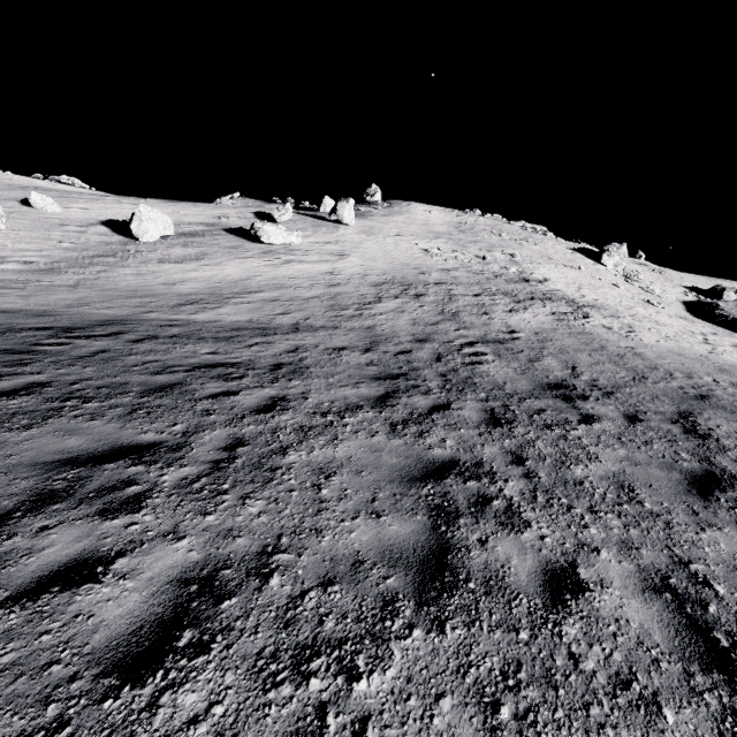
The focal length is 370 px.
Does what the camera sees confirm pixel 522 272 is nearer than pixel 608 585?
No

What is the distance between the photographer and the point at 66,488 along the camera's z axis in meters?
3.88

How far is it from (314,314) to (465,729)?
44.3ft

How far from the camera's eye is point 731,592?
345 cm

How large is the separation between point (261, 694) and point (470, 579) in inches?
73.5

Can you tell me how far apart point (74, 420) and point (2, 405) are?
1.29 m

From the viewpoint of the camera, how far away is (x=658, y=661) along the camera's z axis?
272 cm

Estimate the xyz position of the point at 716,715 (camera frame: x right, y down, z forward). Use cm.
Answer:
(227, 227, 241)

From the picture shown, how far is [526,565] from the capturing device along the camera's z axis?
350 cm

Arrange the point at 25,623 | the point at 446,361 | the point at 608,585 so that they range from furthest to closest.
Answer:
the point at 446,361 > the point at 608,585 > the point at 25,623

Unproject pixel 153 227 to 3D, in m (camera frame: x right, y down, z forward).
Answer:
(-13.59, -8.92, 23.31)

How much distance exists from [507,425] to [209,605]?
17.9 feet

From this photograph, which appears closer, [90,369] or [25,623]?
[25,623]

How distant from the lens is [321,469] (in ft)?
15.6

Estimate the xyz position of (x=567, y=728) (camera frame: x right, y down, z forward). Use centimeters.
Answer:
(121, 220, 225)

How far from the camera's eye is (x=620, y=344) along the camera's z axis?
14617 millimetres

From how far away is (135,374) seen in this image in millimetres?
7383

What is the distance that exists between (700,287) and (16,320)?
70068mm

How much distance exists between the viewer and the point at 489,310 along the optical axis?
17.7m

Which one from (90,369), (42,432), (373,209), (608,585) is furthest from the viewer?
(373,209)

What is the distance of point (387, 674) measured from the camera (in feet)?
7.99

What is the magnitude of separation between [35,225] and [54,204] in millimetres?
5458

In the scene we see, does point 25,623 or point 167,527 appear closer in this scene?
point 25,623
